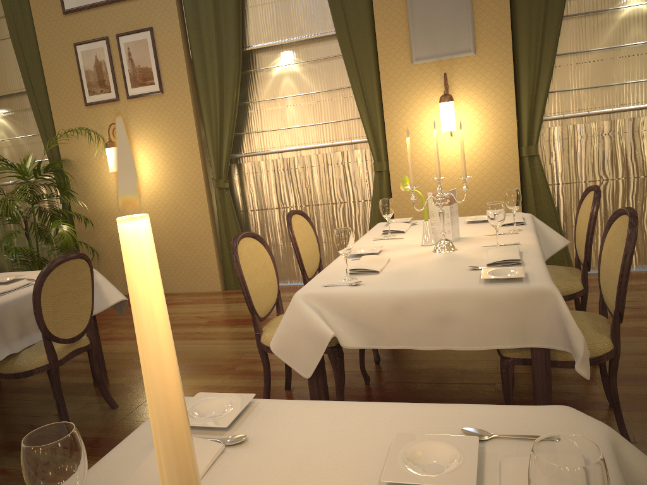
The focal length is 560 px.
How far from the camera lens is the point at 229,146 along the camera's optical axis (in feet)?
17.7

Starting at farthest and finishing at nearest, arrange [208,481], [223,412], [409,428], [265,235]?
[265,235], [223,412], [409,428], [208,481]

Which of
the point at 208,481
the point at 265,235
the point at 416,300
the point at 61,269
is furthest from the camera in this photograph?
the point at 265,235

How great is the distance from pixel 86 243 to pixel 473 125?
4185 mm

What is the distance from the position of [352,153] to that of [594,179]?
2073mm

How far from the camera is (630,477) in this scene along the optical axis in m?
1.03

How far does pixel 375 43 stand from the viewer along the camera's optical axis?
482cm

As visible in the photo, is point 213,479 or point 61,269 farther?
point 61,269

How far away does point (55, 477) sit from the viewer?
80cm

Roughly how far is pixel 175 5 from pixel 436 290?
4.29 meters

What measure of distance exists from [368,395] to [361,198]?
2.57m

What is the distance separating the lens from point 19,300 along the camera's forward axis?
2.98 meters

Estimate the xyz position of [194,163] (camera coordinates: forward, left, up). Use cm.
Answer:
(550, 127, 78)

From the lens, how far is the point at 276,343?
93.8 inches

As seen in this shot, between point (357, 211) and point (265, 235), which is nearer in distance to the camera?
point (357, 211)

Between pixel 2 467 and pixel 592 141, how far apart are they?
4.63 meters

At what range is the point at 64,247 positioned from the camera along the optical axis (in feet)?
18.5

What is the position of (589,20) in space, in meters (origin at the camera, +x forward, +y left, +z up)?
(4.48, -2.13, 1.77)

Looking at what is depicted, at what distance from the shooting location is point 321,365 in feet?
7.91

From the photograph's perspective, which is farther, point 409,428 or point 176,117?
point 176,117

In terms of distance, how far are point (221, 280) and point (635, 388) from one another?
12.9 feet

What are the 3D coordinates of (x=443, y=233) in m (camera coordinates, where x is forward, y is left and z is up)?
(2.78, -0.60, 0.04)

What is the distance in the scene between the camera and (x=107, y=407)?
3.26m
